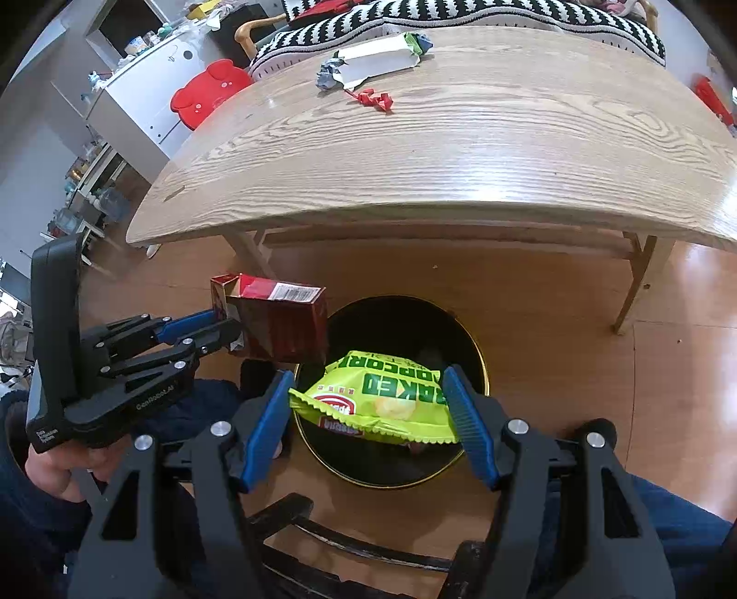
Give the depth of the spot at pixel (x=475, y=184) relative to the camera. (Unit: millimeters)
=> about 163 millimeters
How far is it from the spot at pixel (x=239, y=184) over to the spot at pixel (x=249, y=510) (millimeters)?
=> about 741 millimeters
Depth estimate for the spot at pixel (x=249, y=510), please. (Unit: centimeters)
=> about 53.6 centimeters
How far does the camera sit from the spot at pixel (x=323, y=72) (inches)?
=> about 11.3 inches
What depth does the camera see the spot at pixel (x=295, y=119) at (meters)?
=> about 0.298 meters
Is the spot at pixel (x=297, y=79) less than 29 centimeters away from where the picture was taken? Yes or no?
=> no
